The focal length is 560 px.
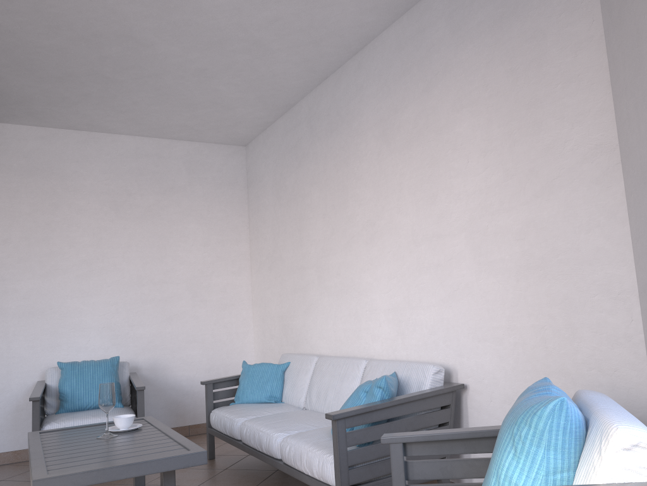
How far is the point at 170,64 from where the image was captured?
4.02 metres

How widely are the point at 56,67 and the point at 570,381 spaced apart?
150 inches

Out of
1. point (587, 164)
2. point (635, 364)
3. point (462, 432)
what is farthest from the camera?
point (587, 164)

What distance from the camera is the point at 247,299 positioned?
5781mm

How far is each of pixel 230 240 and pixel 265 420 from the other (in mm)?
2544

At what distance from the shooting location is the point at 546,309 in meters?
2.56

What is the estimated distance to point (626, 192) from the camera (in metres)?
2.21

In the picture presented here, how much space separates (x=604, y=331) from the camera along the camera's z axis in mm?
2299

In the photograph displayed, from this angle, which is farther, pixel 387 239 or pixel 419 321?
pixel 387 239

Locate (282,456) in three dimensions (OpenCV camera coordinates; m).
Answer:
(-0.23, 1.18, 3.11)

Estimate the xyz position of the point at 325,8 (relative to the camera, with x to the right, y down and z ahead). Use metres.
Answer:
(0.01, -1.43, 3.41)

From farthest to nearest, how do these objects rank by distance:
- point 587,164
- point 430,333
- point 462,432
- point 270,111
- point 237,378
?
point 270,111 → point 237,378 → point 430,333 → point 587,164 → point 462,432

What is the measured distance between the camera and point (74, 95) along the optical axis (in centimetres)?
445

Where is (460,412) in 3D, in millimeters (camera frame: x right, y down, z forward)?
(747, 918, 3044)

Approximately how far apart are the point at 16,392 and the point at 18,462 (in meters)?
0.56

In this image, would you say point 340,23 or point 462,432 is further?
point 340,23

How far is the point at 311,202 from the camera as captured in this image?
15.2 feet

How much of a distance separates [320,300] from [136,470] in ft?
7.47

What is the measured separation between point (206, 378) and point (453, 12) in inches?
156

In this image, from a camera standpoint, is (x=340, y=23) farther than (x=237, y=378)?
No

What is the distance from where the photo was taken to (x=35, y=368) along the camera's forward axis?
15.7ft

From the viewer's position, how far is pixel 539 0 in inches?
103

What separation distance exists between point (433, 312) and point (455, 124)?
3.51 ft
